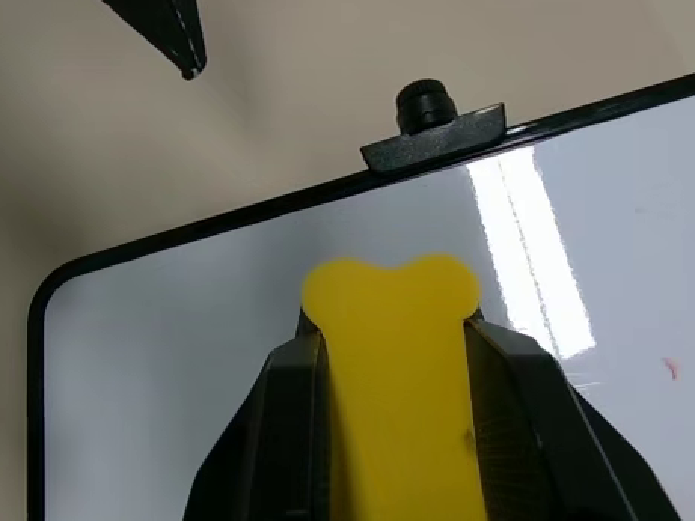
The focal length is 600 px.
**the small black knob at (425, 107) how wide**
1.3 cm

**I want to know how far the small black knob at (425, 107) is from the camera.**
13.8 cm

